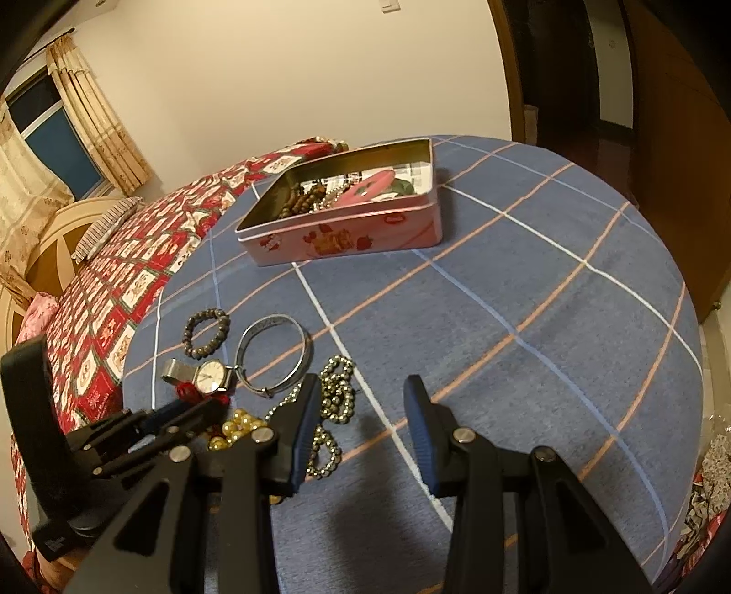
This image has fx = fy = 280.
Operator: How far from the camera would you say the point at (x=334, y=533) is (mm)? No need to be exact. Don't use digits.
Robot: one hundred seven millimetres
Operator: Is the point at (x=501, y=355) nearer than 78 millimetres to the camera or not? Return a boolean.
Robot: false
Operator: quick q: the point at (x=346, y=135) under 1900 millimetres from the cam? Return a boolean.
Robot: true
